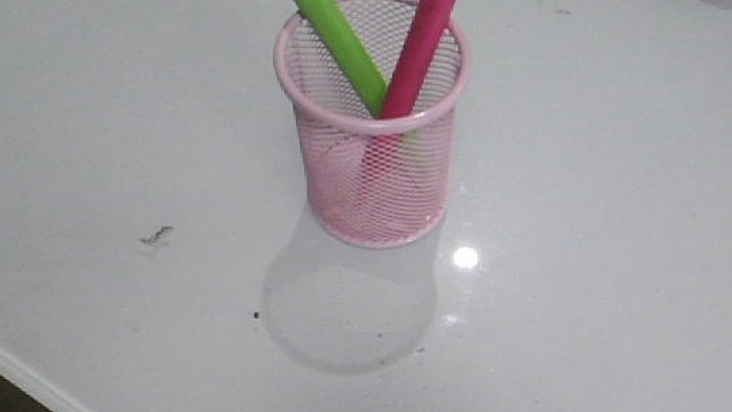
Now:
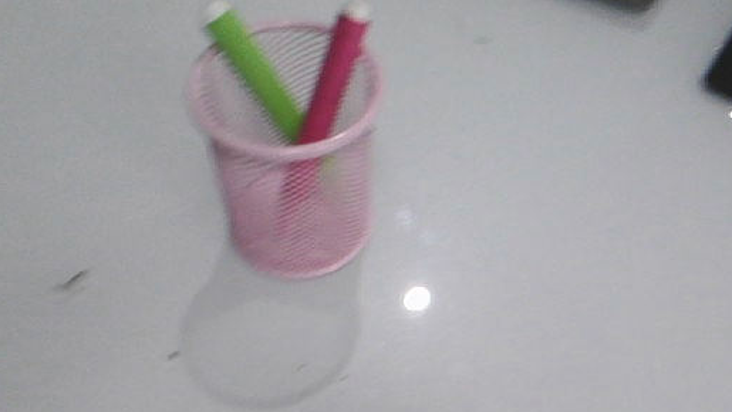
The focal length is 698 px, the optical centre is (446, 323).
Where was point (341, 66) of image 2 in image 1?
[431, 41]
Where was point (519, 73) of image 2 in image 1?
[601, 46]
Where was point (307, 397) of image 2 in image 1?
[378, 364]
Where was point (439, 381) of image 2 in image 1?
[505, 357]
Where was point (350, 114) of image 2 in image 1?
[433, 91]
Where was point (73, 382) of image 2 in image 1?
[161, 336]
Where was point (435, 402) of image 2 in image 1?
[500, 377]
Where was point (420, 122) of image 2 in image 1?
[498, 95]
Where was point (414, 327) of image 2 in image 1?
[486, 304]
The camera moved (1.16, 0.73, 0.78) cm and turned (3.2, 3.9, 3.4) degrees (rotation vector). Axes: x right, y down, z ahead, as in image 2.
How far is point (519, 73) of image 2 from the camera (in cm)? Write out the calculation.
Match in image 1: (601, 46)
Lens distortion: small
Corrected for the turn = (601, 46) rotated by (-3.2, -3.9, -3.4) degrees = (534, 86)
Disparity in x = 534 - 519 = 15 px
Pixels from centre = 534 - 446 = 88 px
Depth = (focal length * move right - pixels from centre * move ahead) / disparity = (698 * 1.16 - 88 * 0.78) / 15 = (809.68 - 68.64) / 15 = 741.04 / 15 = 49.4 cm
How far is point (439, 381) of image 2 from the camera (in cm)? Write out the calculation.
Match in image 1: (505, 357)
Lens distortion: small
Corrected for the turn = (505, 357) rotated by (-3.2, -3.9, -3.4) degrees = (461, 394)
Disparity in x = 461 - 439 = 22 px
Pixels from centre = 461 - 446 = 15 px
Depth = (focal length * move right - pixels from centre * move ahead) / disparity = (698 * 1.16 - 15 * 0.78) / 22 = (809.68 - 11.7) / 22 = 797.98 / 22 = 36.3 cm
